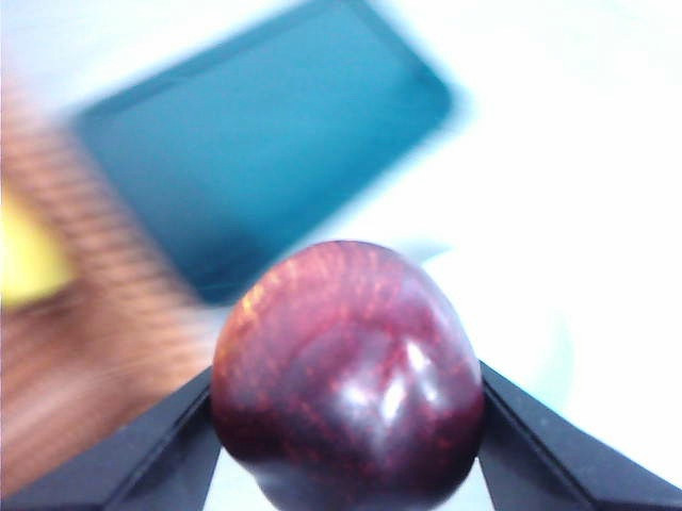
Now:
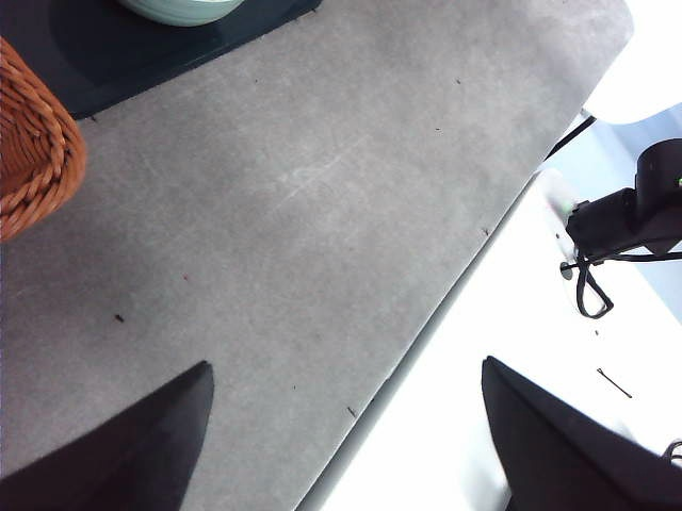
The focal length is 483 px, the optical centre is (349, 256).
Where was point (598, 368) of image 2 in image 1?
out of view
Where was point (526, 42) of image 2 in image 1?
out of view
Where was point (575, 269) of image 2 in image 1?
out of view
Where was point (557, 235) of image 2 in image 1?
out of view
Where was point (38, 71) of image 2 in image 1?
[179, 269]
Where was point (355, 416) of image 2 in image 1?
out of view
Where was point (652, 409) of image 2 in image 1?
out of view
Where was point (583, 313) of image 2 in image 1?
out of view
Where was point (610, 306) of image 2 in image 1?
out of view
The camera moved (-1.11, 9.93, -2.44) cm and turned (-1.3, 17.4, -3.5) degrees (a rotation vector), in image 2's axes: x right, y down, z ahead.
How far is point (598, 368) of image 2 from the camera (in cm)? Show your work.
Same point in image 1: out of view, so can't triangulate
Estimated depth ≈ 48.1 cm
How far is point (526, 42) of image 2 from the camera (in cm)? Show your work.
Same point in image 1: out of view, so can't triangulate
Estimated depth ≈ 59.2 cm
